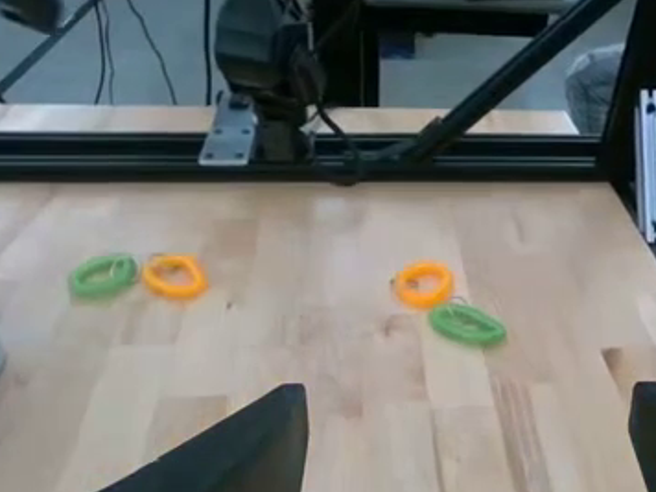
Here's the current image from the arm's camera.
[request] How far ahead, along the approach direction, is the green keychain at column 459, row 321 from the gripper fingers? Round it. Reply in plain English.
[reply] To be level with the green keychain at column 459, row 321, the gripper must still advance 34 cm.
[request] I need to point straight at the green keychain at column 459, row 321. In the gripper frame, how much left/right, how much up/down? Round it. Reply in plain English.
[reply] Aligning the claw with the green keychain at column 459, row 321 in the end effector's frame takes 3 cm to the right and 12 cm down.
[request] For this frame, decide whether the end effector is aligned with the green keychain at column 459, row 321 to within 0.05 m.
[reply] No.
